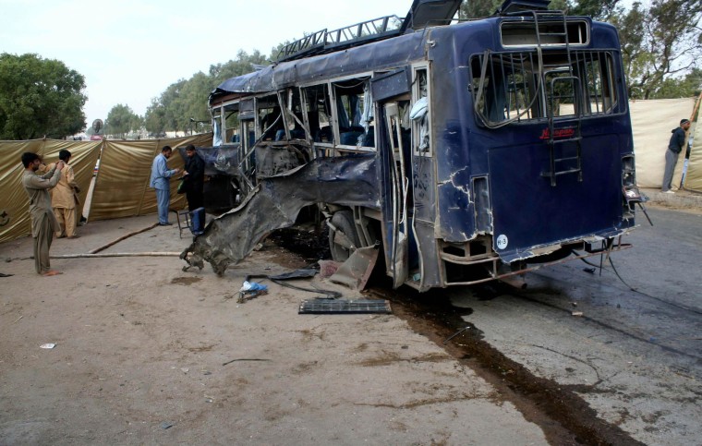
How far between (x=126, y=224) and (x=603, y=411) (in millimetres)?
11275

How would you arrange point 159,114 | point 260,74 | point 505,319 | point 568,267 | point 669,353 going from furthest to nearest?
1. point 159,114
2. point 260,74
3. point 568,267
4. point 505,319
5. point 669,353

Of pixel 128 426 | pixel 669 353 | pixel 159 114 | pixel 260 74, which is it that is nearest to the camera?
pixel 128 426

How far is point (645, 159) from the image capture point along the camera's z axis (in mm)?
14828

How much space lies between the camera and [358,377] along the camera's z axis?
4.65 m

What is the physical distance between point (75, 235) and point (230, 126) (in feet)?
19.7

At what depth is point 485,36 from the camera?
17.2 ft

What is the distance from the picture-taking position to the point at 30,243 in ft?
34.9

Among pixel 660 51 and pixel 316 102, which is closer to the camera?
pixel 316 102

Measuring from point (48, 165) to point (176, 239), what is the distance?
9.88 ft

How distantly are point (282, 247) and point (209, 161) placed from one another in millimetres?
2942

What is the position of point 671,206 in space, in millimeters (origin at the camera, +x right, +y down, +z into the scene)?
(7388, -384, 12984)

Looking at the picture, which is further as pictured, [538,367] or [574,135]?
[574,135]

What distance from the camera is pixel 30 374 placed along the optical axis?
499cm

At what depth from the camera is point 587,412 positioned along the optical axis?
12.8ft

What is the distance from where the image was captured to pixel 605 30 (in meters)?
5.94

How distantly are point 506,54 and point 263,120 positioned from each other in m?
5.50

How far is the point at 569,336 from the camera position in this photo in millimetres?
5281

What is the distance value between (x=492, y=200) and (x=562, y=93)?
5.16 ft

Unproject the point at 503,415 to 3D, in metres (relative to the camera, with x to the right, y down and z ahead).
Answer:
(1.07, 1.35, 3.93)

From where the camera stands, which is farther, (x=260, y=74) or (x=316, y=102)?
(x=260, y=74)

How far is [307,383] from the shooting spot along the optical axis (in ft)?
15.1

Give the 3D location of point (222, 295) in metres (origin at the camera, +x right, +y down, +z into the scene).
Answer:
(-1.62, 0.92, 7.09)
